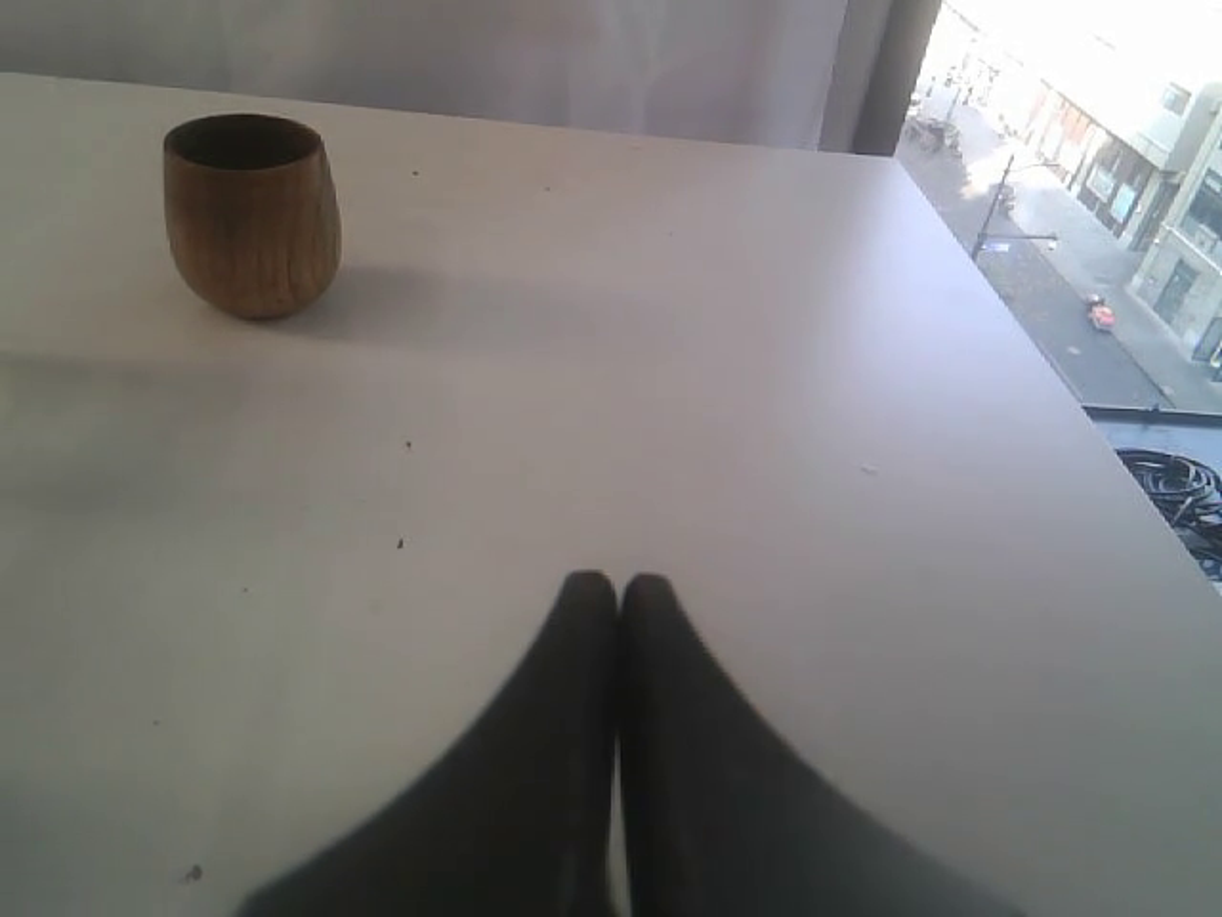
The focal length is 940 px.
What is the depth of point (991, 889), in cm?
26.0
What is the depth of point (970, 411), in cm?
45.4
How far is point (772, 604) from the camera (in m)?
0.338
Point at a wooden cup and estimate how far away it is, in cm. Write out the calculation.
Location: (252, 213)
Edges: (248, 115), (257, 319)
Apparent size = √((257 − 248)² + (319 − 115)²) = 204 px
True size ≈ 9.7 cm
Depth = focal length × true size ÷ apparent size = 940 × 9.7 ÷ 204 = 44.7 cm
